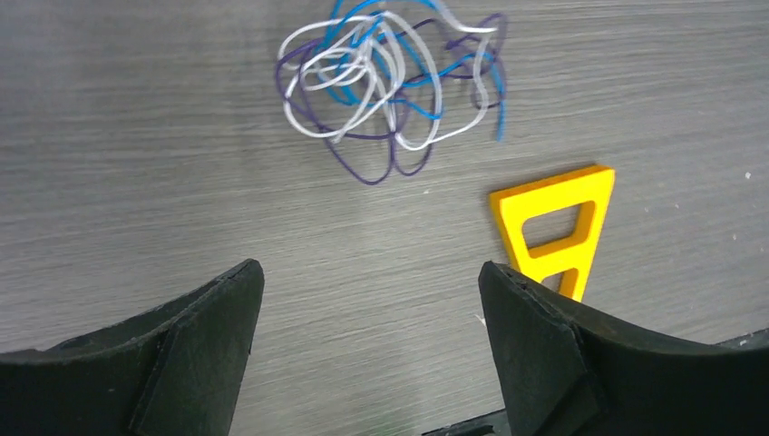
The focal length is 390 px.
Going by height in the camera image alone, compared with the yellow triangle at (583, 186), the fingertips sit lower.
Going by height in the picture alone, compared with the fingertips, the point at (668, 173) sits higher.
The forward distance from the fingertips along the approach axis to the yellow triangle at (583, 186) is 0.12 m.
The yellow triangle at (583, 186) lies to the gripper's right.
